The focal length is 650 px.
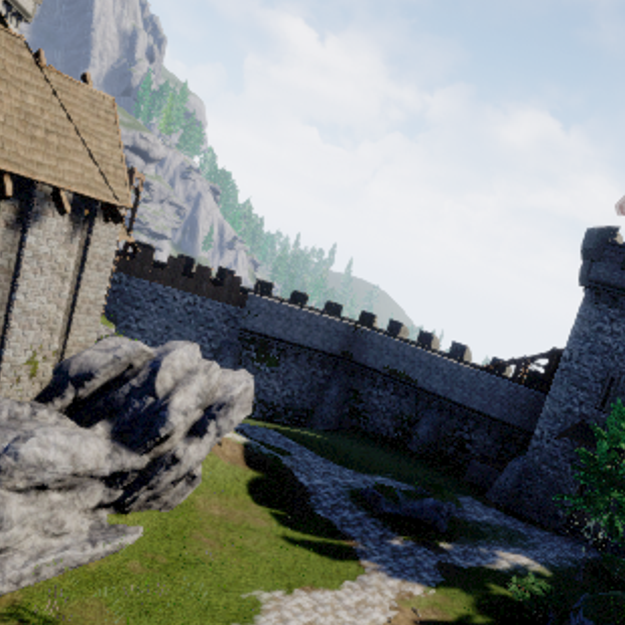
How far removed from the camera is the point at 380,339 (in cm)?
4769

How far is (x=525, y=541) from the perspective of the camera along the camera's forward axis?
3074 centimetres

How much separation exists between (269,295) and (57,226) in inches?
1346

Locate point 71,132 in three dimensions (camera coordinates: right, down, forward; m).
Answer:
(-5.98, -4.40, 18.98)

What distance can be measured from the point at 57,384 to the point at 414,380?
29.8 metres

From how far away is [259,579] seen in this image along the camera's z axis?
20203mm

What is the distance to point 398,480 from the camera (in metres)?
34.7

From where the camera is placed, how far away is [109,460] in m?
18.4

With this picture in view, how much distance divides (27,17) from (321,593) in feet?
153

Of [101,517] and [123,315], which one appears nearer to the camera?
[101,517]

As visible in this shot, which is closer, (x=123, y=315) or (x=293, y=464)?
(x=293, y=464)

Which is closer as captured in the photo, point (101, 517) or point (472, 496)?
point (101, 517)

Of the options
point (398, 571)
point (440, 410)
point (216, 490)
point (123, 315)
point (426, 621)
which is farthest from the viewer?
point (123, 315)

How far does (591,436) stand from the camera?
33.9 meters

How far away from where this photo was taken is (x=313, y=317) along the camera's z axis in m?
48.9

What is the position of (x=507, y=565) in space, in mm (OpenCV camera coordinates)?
(8665, 11298, 26465)

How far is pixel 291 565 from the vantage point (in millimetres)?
21875

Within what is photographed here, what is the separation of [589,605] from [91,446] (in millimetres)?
16271

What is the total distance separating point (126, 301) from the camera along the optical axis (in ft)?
159

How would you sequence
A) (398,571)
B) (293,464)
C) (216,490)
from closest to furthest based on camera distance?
(398,571), (216,490), (293,464)

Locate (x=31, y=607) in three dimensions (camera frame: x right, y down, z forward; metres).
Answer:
(-6.54, 7.05, 15.51)

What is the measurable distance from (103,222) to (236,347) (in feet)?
87.2

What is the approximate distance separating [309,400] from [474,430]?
1352 cm
